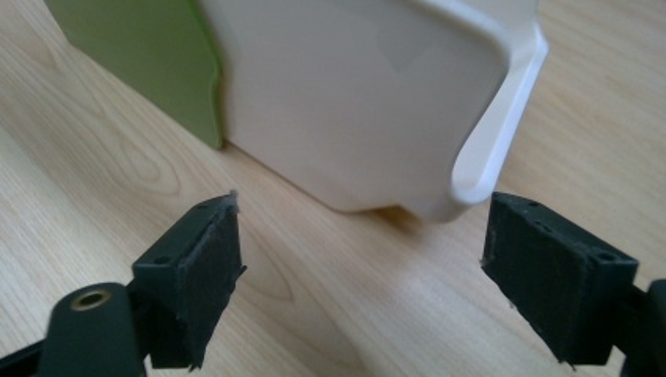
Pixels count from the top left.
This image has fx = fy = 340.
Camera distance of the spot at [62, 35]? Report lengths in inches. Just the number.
8.6
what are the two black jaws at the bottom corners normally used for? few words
gripping and holding objects
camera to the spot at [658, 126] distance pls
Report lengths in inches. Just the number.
9.6
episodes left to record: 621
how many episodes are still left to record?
621 episodes
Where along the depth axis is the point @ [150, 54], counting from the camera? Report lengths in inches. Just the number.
6.3
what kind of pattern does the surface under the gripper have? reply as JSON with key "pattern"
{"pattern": "wood grain"}
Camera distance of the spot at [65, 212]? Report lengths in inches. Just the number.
6.2
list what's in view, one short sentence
A white plastic piece with a raised edge, a flat green piece, and two black gripper fingers over a light wood-look surface.
